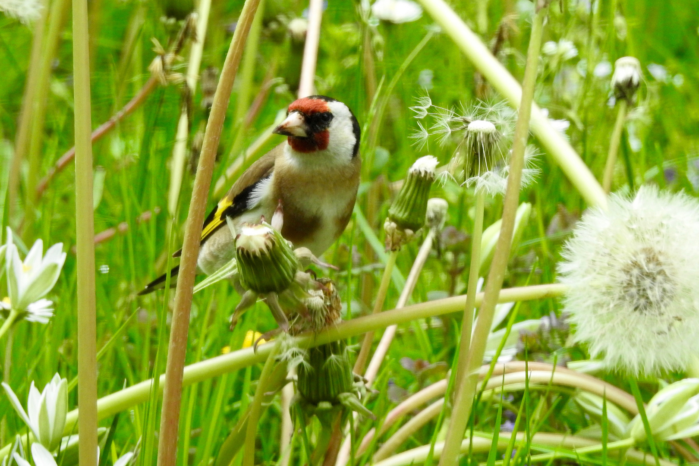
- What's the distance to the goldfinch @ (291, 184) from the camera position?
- 39.3 cm
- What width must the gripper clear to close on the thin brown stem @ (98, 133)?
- 0.4 cm
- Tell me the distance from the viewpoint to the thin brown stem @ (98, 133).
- 43.7 cm
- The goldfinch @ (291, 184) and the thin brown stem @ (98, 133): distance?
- 8.9 cm
